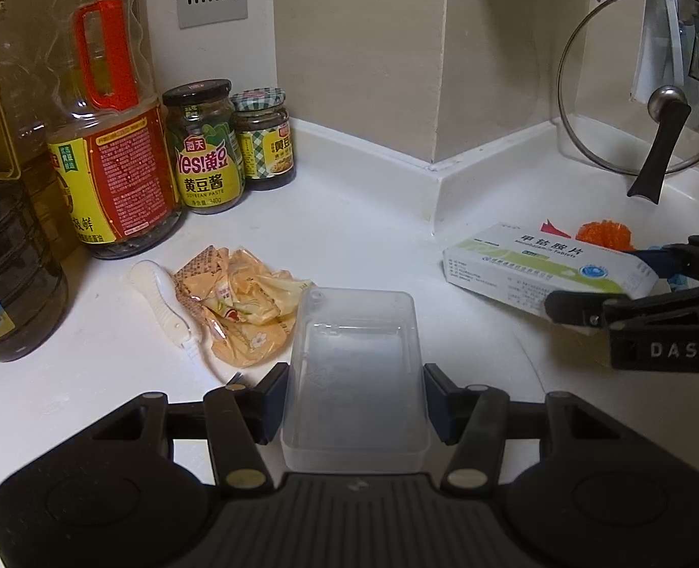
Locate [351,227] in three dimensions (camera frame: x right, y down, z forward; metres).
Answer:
(0.001, -0.050, 0.329)

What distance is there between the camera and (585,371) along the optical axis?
0.670ft

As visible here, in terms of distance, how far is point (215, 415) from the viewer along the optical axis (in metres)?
0.09

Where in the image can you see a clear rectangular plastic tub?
(354, 363)

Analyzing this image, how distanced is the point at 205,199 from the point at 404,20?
23.7cm

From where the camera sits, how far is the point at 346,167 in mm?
355

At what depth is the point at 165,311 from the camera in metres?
0.23

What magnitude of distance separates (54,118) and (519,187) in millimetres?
475

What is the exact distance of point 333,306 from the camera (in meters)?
0.17

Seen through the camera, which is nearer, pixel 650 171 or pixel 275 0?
pixel 275 0

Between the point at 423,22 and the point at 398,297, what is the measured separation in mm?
211

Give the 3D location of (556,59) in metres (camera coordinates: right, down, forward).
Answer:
(0.278, -0.301, 0.386)

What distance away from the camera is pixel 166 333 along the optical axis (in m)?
0.23

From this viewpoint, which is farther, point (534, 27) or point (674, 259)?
point (534, 27)

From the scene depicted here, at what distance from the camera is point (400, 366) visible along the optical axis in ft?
0.50

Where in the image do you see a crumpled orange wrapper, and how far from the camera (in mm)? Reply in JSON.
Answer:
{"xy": [240, 307], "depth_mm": 202}

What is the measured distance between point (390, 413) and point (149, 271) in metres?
0.21

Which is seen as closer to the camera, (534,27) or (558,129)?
(534,27)

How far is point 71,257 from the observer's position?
301 mm
